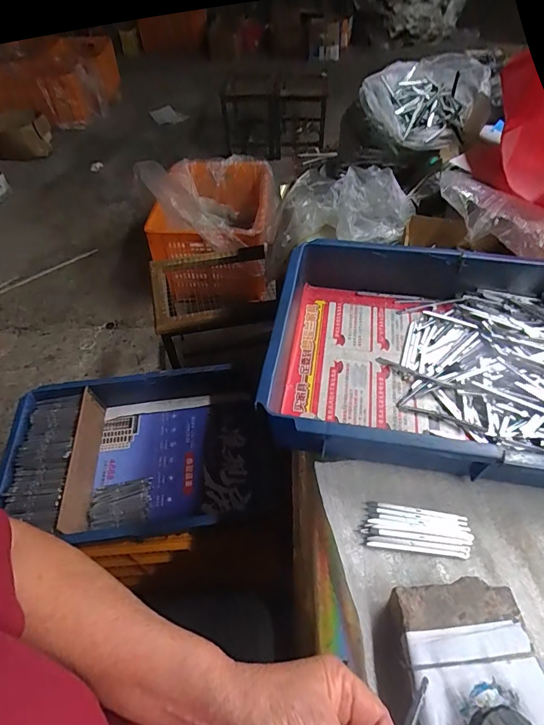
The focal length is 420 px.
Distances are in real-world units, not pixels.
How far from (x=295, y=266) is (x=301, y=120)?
1.448m

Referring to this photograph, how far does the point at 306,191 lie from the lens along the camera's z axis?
2.455ft

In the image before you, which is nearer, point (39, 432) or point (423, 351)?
point (423, 351)

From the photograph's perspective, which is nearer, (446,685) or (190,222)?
(446,685)

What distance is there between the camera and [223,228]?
3.578 ft

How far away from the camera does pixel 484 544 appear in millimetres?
377

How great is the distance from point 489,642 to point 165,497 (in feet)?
1.668

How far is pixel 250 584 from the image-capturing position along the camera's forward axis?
1.988ft

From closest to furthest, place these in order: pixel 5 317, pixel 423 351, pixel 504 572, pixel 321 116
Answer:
pixel 504 572 < pixel 423 351 < pixel 5 317 < pixel 321 116

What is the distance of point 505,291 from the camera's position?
0.534 m

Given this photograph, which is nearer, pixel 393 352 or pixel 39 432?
pixel 393 352

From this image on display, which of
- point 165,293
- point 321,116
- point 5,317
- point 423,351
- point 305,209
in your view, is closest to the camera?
point 423,351

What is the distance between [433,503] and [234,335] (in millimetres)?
786

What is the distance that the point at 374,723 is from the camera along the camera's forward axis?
0.824ft

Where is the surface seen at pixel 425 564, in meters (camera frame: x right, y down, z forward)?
(0.137, 0.179, 0.373)

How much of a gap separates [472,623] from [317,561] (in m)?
0.132

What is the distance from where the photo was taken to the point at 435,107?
0.644 m

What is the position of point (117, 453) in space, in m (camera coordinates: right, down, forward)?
(-0.271, 0.160, 0.735)

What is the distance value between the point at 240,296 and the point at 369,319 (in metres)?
0.770

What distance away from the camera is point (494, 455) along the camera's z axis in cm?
35.6

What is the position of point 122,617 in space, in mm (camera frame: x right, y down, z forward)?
(-98, 167, 275)

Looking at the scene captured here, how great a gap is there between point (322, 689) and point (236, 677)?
2.04 inches

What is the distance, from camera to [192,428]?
30.12 inches
